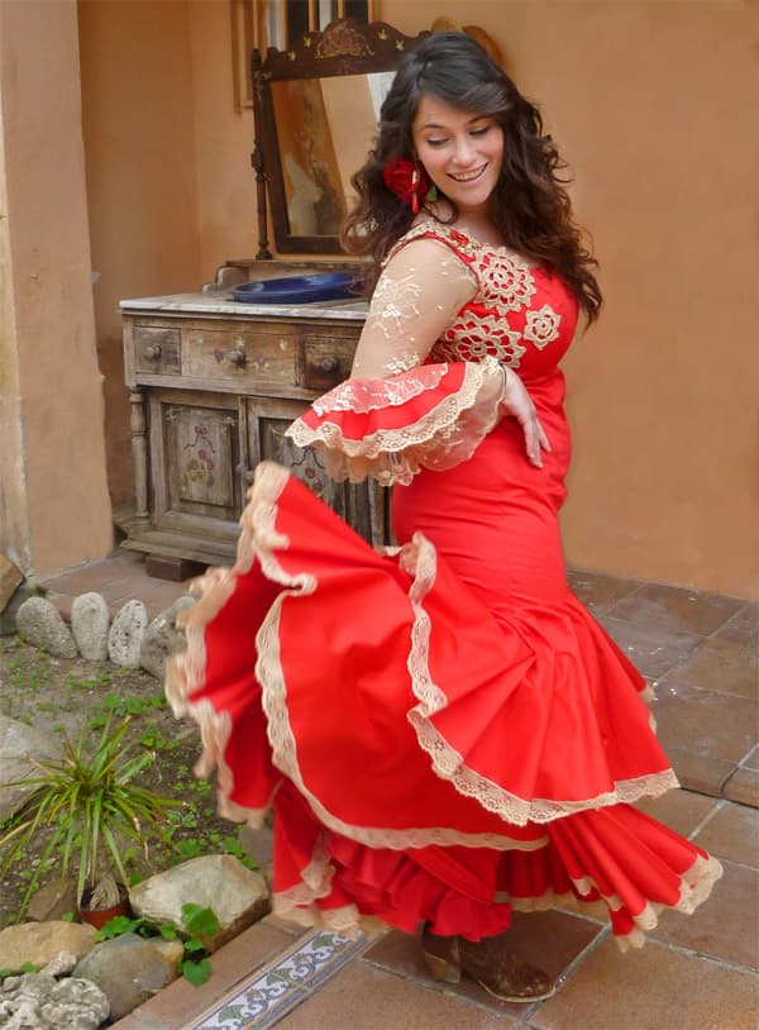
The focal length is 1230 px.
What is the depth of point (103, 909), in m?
2.902
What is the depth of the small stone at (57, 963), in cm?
272.6
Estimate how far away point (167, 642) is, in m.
4.301
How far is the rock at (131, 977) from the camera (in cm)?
266.8
